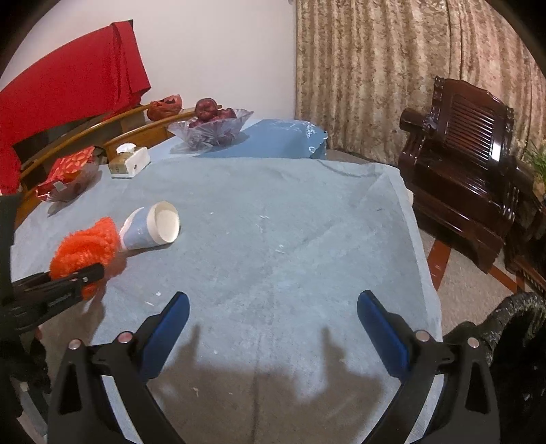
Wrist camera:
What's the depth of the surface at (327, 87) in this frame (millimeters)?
about 1769 millimeters
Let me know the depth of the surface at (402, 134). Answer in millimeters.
about 1490 millimeters
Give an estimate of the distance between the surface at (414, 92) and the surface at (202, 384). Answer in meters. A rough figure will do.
about 2.10 meters
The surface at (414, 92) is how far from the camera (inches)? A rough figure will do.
about 46 inches
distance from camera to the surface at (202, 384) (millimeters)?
about 116 millimeters
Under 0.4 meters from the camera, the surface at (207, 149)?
no
